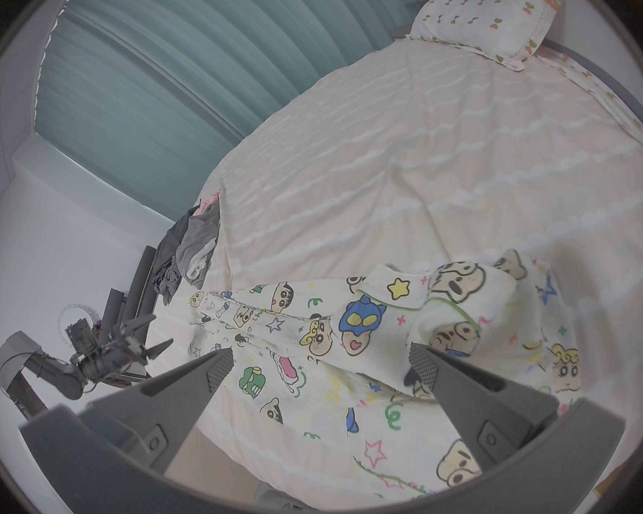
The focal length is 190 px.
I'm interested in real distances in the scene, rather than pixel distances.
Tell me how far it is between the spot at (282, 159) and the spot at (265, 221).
24 cm.
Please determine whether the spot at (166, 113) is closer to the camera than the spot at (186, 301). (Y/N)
N.
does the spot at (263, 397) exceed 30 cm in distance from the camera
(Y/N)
N.
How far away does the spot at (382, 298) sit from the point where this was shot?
17 cm.
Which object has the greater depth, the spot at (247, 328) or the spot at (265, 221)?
The spot at (265, 221).
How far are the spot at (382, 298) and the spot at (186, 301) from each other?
62 cm.
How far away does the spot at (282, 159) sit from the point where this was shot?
51 cm.
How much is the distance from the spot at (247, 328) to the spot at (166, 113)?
186 cm.
